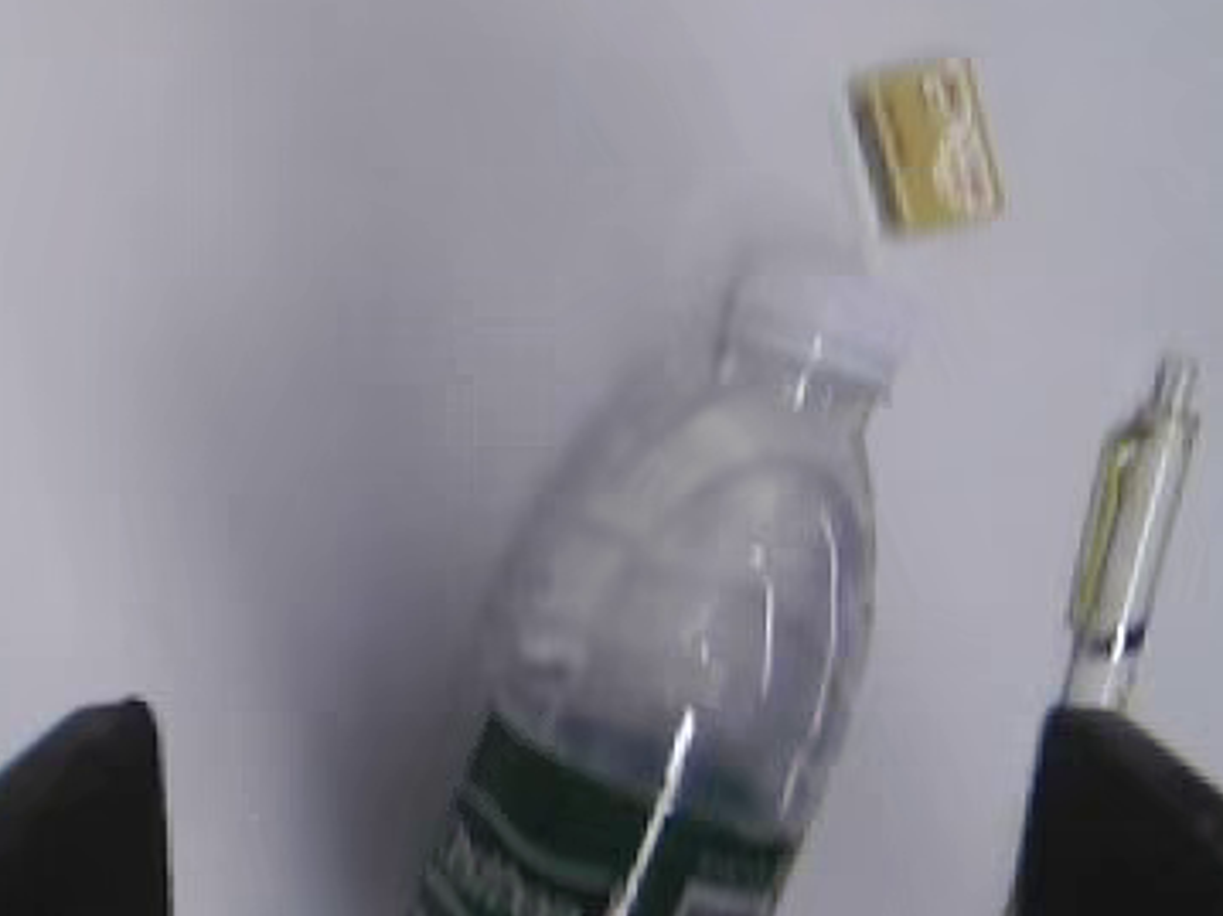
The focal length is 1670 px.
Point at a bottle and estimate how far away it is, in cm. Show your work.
Location: (679, 618)
Edge pixels: (485, 710), (815, 808)
Apparent span = √((815 − 485)² + (808 − 710)²) = 344 px
True span ≈ 5.9 cm
Depth = focal length × true span ÷ apparent span = 1670 × 5.9 ÷ 344 = 28.6 cm
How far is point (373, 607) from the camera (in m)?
0.314
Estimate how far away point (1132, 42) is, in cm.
33.0
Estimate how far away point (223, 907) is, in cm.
31.4
